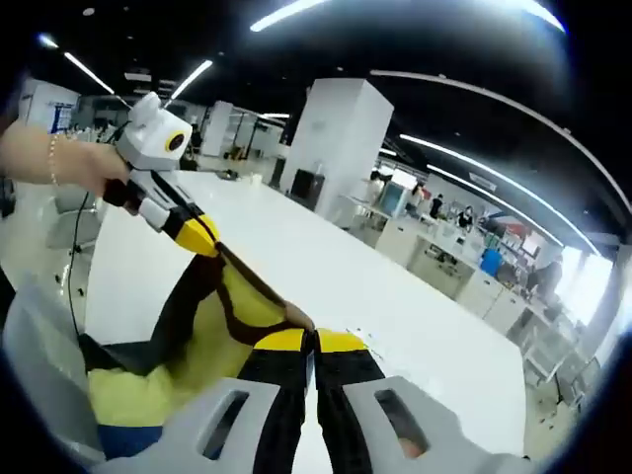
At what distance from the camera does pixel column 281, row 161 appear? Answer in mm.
About 3664 millimeters from the camera.

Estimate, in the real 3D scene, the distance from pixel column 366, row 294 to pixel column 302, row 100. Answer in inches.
roughly 148.5 inches

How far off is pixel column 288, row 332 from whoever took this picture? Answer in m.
Depth: 0.106 meters.

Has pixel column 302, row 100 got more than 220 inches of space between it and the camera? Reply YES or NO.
NO

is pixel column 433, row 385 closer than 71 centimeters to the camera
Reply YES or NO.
YES

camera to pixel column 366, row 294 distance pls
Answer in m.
0.658 meters or so.

